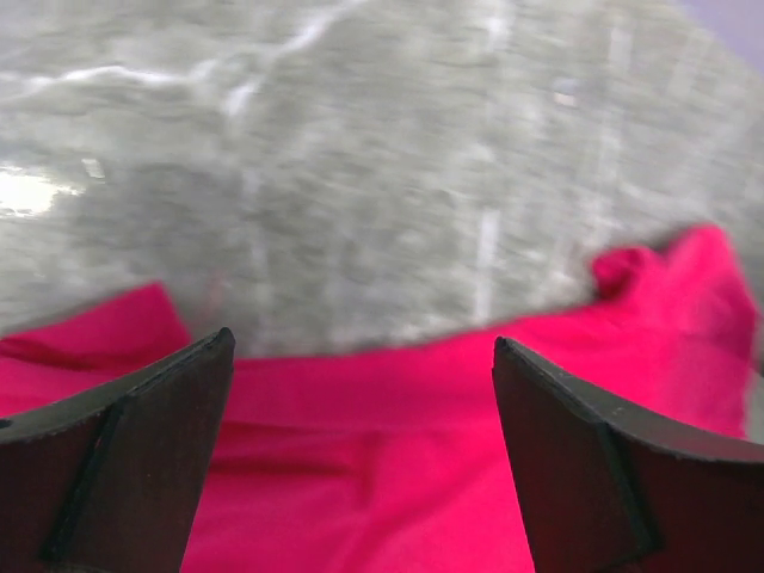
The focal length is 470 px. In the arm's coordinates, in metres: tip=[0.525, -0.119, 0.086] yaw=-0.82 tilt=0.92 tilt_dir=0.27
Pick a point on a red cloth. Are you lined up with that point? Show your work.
Red cloth: pixel (362, 462)
Where the gripper would land, going straight down: (289, 316)
Error right in the image ≈ 0.037 m
Error up in the image ≈ -0.076 m
Image right, in the arm's axes = (cos(yaw), sin(yaw)) = (cos(-0.82), sin(-0.82)) = (0.682, -0.731)
Image up, in the arm's axes = (-sin(yaw), cos(yaw)) = (0.731, 0.682)
Move = error right × image right + error up × image up = 0.037 × (0.682, -0.731) + (-0.076) × (0.731, 0.682) = (-0.030, -0.079) m
New position = tip + move = (0.525, -0.119) + (-0.030, -0.079) = (0.495, -0.198) m
Distance to move = √((-0.030)² + (-0.079)²) = 0.085 m
Lined up (within 0.02 m)? 0.085 ≥ 0.02, so no
